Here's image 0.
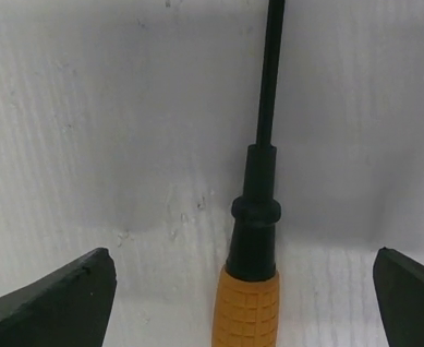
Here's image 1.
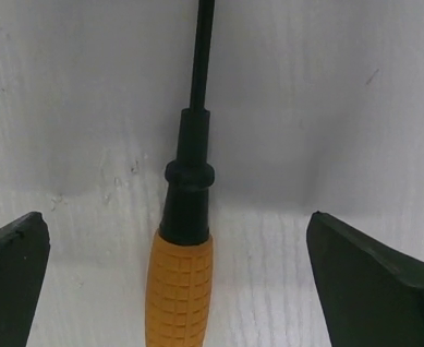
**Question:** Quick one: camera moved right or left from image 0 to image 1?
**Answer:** right

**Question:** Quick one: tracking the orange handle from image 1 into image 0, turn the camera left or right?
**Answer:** right

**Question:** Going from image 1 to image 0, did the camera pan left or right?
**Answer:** left

